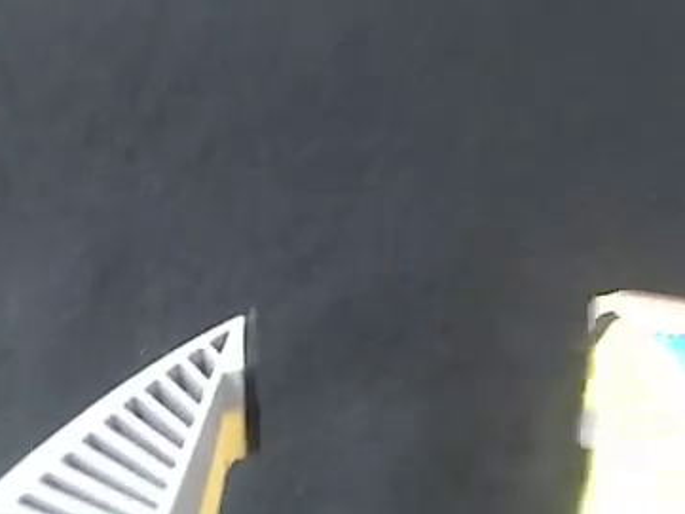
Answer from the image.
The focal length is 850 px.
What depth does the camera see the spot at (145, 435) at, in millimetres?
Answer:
103 millimetres, roughly.
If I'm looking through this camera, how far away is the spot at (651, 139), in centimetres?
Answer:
Close to 30.6 centimetres.
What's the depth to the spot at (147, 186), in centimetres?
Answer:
It's 30.7 centimetres away.
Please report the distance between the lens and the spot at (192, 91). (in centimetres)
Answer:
Roughly 32.8 centimetres.
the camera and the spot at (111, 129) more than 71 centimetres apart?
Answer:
No
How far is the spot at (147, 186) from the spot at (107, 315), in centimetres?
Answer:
5.1 centimetres or so.
